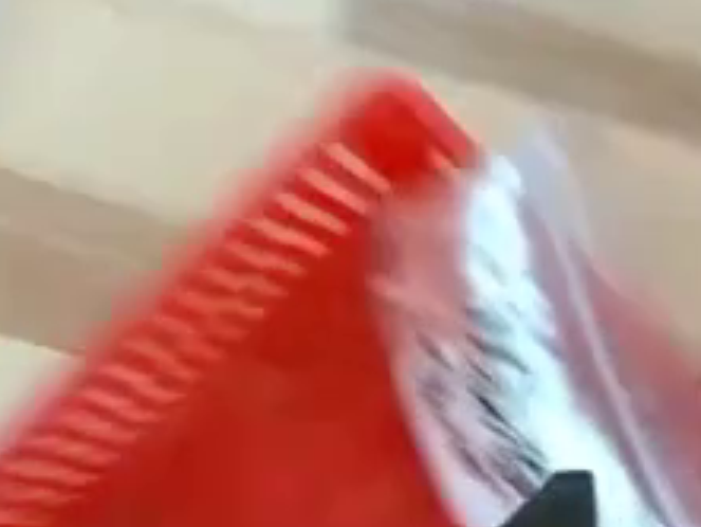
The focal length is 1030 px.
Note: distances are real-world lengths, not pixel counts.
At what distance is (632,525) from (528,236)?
0.055m

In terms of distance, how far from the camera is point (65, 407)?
22.1 cm

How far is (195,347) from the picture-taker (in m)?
0.244

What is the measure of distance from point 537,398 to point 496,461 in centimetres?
2.2

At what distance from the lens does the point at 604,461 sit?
174 mm

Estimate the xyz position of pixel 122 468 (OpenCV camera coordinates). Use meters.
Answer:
(-0.054, 0.050, 0.262)

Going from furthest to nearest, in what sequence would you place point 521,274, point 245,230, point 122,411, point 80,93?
point 80,93, point 122,411, point 245,230, point 521,274

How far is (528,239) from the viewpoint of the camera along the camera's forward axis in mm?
173

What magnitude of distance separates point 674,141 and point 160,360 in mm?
131

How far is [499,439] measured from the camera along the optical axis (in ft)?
0.614

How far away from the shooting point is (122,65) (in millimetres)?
264

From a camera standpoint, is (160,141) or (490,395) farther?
(160,141)

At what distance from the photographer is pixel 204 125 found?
0.859 feet

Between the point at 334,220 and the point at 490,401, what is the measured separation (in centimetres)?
6.8

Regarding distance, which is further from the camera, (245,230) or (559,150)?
(559,150)

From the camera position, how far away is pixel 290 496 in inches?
10.23

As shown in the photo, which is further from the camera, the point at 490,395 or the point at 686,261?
the point at 686,261

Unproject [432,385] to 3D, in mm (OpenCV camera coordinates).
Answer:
(17, 25, 213)

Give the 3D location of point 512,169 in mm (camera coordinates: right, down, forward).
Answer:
(28, -16, 178)

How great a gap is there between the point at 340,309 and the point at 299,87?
5.4 cm

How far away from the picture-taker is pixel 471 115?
25.4cm

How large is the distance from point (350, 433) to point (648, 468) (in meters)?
0.101

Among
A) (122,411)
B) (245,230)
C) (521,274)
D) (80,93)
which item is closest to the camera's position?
(521,274)
